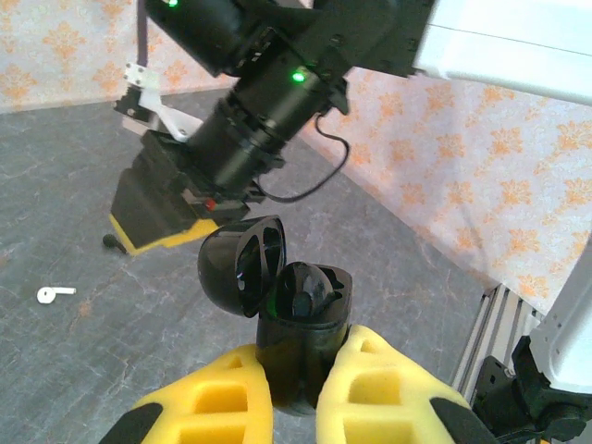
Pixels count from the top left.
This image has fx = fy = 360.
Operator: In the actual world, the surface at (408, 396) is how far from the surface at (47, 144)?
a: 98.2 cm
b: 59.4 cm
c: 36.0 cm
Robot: b
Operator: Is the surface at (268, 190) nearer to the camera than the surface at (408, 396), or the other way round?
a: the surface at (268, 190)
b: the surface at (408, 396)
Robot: b
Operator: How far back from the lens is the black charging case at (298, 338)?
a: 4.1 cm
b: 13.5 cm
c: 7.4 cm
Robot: c
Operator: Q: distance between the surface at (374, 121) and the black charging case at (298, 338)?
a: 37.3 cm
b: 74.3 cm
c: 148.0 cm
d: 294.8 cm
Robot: b
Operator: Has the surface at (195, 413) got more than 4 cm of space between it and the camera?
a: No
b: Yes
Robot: b
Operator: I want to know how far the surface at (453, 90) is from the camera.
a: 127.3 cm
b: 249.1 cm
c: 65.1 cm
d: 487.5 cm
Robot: c
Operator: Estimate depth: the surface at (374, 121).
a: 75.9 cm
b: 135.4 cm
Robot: a
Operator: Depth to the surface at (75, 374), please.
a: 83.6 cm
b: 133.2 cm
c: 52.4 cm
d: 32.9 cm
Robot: d
